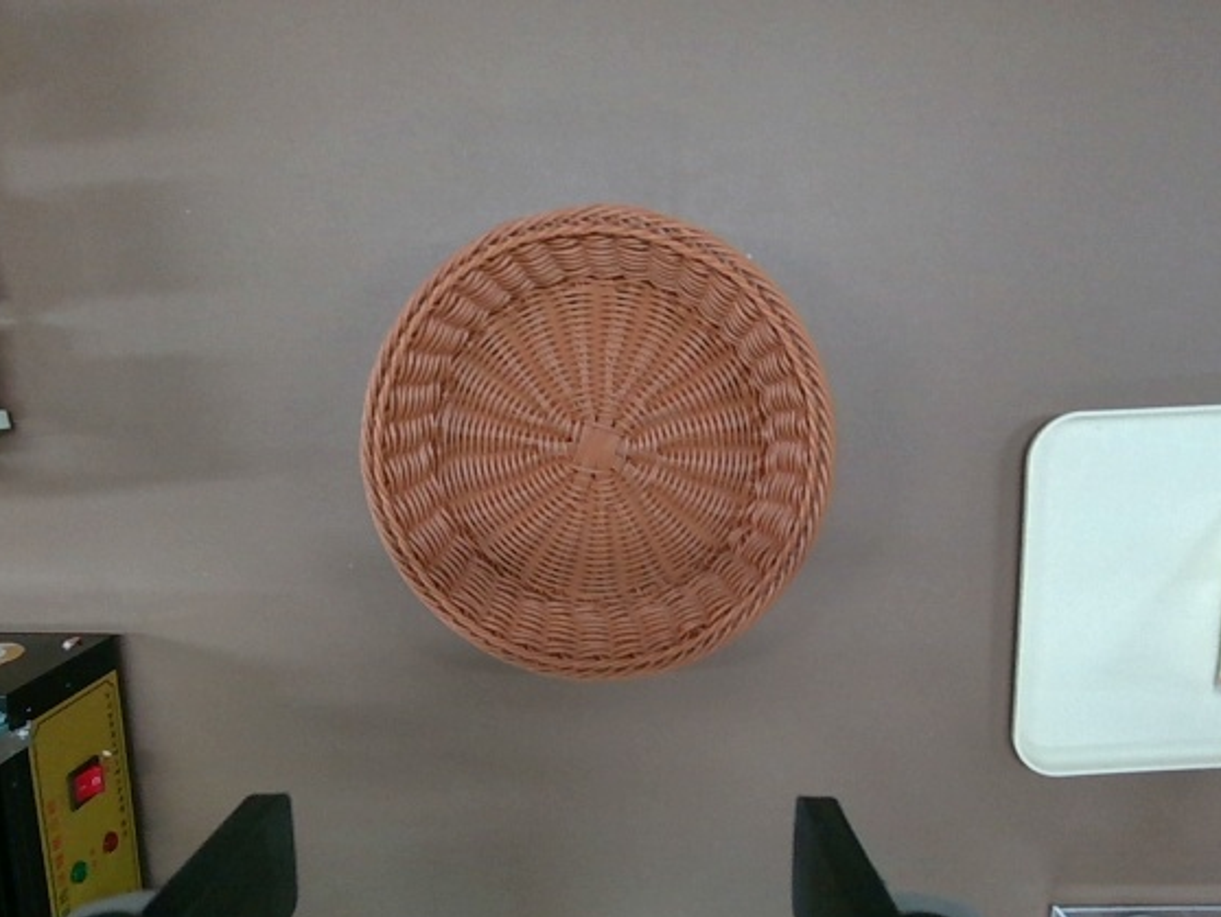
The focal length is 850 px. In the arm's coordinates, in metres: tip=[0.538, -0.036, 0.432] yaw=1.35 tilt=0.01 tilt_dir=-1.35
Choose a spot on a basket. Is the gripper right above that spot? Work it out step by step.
Basket: pixel (598, 438)
Going straight down, the gripper lands at: (600, 507)
Offset right in the picture ≈ 0.000 m
Offset up in the picture ≈ 0.047 m
Picture right, in the arm's axes = (cos(yaw), sin(yaw)) = (cos(1.35), sin(1.35)) = (0.219, 0.976)
Picture up, in the arm's axes = (-sin(yaw), cos(yaw)) = (-0.976, 0.219)
Move = offset right × picture right + offset up × picture up = 0.000 × (0.219, 0.976) + 0.047 × (-0.976, 0.219) = (-0.046, 0.010) m
New position = tip + move = (0.538, -0.036) + (-0.046, 0.010) = (0.492, -0.026) m
Distance to move = √((-0.046)² + 0.010²) = 0.047 m
Lined up (within 0.02 m)? 0.047 ≥ 0.02, so no
